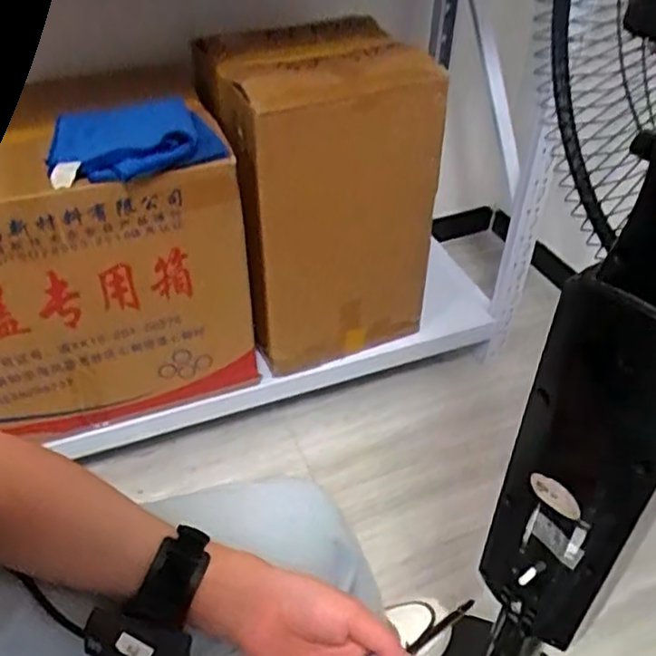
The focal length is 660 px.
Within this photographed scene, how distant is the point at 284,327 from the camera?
1.277 m

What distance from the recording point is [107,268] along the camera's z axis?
971mm

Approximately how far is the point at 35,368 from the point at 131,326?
0.159 metres

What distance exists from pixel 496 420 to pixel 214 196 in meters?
0.747

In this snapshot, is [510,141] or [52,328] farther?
[510,141]

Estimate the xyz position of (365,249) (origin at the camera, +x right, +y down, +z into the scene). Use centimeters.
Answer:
(6.8, -14.3, 119.2)

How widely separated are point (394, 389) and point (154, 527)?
995 mm

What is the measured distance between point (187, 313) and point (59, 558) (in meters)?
0.677

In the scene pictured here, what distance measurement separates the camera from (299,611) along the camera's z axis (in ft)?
1.455

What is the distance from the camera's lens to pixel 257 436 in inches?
53.09

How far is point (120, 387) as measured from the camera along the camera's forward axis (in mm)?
1117

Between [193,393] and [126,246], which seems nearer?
[126,246]

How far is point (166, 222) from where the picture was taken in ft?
3.134

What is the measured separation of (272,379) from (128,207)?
47.7cm

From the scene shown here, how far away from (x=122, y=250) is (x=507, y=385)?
86.3 centimetres

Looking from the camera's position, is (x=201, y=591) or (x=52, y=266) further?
(x=52, y=266)

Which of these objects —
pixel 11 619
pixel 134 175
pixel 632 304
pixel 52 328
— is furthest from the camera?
pixel 52 328

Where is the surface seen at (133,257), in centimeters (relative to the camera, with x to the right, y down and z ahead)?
(-29.0, -10.5, 97.7)

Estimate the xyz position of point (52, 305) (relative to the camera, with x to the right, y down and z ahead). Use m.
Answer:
(-0.409, -0.033, 0.972)

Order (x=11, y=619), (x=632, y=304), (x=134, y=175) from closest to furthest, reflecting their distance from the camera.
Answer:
(x=632, y=304)
(x=11, y=619)
(x=134, y=175)

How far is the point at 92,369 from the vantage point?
3.524ft

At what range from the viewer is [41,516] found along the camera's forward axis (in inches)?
17.45

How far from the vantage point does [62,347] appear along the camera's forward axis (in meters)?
1.025
